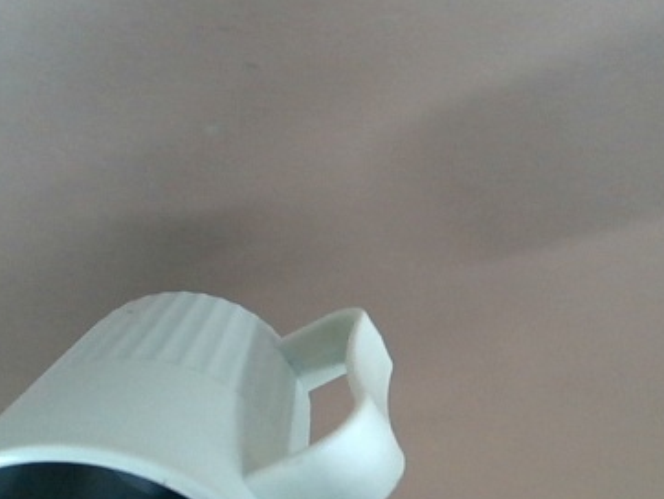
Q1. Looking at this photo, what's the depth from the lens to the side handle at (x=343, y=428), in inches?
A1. That's 6.1 in.

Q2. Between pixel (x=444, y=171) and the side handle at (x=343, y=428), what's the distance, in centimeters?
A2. roughly 20.5 cm

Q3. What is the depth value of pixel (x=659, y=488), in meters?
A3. I'd say 0.419 m.

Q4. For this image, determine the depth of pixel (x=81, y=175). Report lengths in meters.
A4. Pixel (x=81, y=175) sits about 0.356 m away.

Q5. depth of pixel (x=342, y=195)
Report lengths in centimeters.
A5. 34.8 cm from the camera.

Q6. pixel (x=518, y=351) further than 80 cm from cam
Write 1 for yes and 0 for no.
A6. 0

